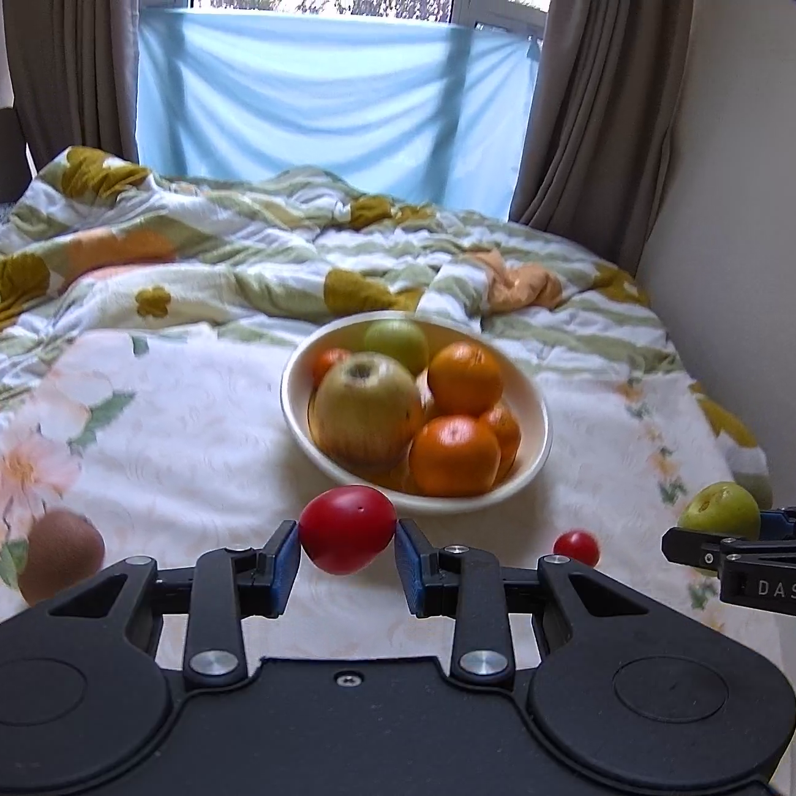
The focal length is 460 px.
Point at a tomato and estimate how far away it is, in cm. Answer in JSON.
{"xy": [346, 526], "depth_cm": 13.7}
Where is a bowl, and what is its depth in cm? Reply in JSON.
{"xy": [523, 396], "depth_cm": 33.6}
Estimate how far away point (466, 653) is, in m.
0.064
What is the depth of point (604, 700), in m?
0.048
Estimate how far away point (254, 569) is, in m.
0.108
